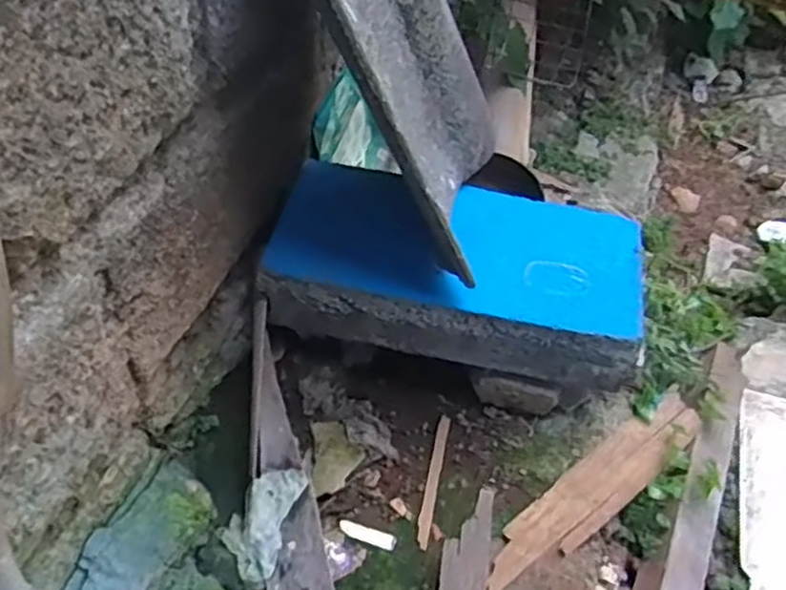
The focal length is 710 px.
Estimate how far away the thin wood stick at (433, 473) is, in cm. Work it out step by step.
Endpoints: (444, 415), (419, 548)
Physical span ≈ 14.9 cm
Span in the image = sqrt((444 - 419)^2 + (548 - 415)^2) = 135 px
Depth = focal length * physical span / span in the image = 710 * 14.9 / 135 = 78.4 cm
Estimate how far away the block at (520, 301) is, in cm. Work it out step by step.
Endpoints: (269, 239), (642, 313)
Physical span ≈ 43.7 cm
Span in the image = sqrt((642 - 269)^2 + (313 - 239)^2) = 380 px
Depth = focal length * physical span / span in the image = 710 * 43.7 / 380 = 81.7 cm
